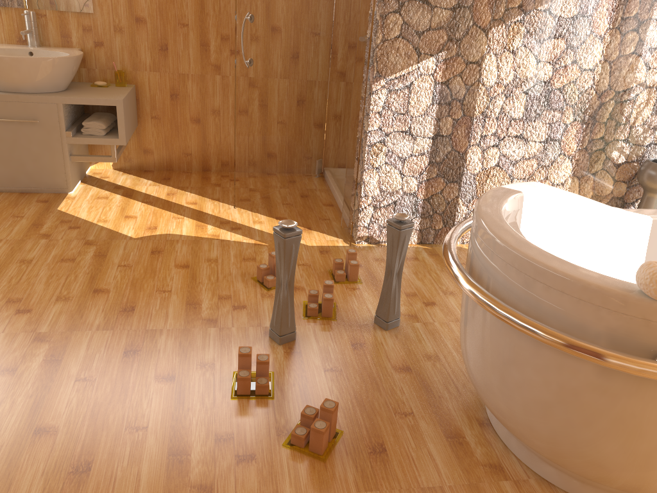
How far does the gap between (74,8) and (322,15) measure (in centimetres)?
150

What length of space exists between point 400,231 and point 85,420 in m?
1.22

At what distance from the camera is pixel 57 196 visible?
3.34 meters

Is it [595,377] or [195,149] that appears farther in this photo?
[195,149]

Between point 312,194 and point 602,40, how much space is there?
185 cm

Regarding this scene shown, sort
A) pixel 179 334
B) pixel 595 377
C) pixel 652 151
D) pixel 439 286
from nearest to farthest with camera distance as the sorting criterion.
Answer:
pixel 595 377, pixel 179 334, pixel 439 286, pixel 652 151

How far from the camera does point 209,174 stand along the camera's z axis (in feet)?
12.9

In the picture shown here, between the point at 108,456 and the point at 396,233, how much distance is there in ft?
3.95

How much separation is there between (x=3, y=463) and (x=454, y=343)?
1.56m

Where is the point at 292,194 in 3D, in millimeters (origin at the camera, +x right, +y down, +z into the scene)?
(-234, -334, 3680)

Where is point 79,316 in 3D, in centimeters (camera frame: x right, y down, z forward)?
(-97, 27, 222)

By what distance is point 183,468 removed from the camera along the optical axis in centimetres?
158

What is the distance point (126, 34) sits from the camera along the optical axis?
11.6ft

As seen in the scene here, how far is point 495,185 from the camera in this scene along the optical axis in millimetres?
2998

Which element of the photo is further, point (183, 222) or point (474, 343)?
point (183, 222)

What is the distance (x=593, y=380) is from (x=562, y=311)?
0.18 metres

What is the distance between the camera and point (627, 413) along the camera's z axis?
1.32 metres

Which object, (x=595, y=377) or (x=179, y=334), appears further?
(x=179, y=334)

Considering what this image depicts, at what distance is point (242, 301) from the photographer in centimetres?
242

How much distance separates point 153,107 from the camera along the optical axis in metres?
3.75

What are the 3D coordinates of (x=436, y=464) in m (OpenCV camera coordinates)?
(0.32, 0.64, 1.66)

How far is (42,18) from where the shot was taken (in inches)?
135

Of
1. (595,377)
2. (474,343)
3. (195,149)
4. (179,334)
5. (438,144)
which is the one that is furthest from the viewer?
(195,149)
